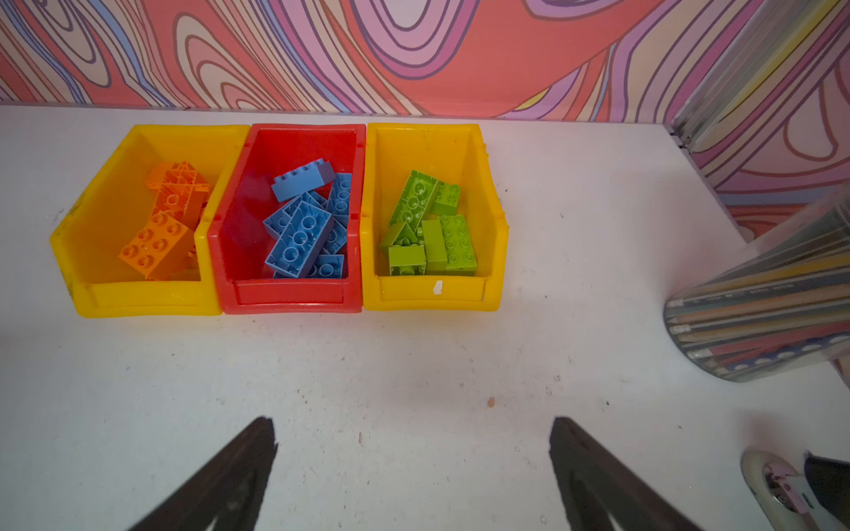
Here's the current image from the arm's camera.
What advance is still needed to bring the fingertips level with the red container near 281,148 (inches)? 11.2 inches
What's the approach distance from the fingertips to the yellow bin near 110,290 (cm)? 15.5 centimeters
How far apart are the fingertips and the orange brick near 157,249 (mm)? 265 millimeters
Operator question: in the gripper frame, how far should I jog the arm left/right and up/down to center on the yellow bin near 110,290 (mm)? 247 millimeters left, 42 millimeters down
